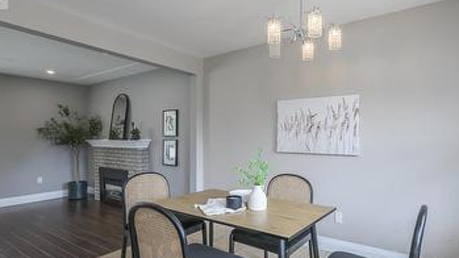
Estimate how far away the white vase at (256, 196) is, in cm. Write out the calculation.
Edge pixels: (257, 185), (257, 211)
Actual size ≈ 19.8 cm
Apparent size = 211 - 185 = 26 px
Focal length ≈ 280 px
Depth = focal length × actual size / apparent size = 280 × 19.8 / 26 = 213.2 cm
